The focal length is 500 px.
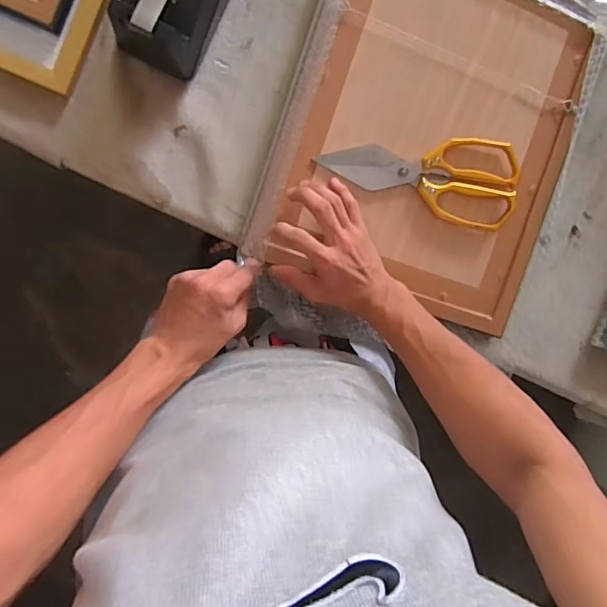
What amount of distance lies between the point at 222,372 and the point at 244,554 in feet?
0.828

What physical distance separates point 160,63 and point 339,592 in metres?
0.496

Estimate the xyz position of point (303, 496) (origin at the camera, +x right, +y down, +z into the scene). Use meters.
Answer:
(0.002, 0.111, 0.302)

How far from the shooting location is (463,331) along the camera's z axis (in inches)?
23.47

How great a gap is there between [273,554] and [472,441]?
0.757ft

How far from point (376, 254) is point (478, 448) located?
221mm

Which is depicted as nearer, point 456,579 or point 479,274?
point 456,579

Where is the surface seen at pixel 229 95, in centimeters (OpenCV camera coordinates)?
(-7.7, -22.3, 52.8)

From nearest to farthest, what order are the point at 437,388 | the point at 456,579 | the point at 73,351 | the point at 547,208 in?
the point at 456,579
the point at 437,388
the point at 547,208
the point at 73,351

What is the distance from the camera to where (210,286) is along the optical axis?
456 millimetres

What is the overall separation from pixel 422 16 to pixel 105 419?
49.9 centimetres

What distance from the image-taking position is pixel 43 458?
378mm

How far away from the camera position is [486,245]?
566 millimetres

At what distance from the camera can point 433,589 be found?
0.211m

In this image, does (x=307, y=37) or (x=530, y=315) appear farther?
(x=530, y=315)

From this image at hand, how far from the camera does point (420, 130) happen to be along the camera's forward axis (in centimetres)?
53.2

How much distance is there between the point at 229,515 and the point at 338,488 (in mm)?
87

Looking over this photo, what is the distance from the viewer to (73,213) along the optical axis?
4.411 feet

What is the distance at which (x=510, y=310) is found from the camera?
581mm

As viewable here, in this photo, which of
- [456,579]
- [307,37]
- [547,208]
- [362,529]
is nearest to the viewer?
[456,579]

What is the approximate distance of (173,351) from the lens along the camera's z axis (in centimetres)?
46.1

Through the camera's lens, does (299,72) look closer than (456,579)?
No

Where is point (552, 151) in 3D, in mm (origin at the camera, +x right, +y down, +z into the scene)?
(293, -179, 550)
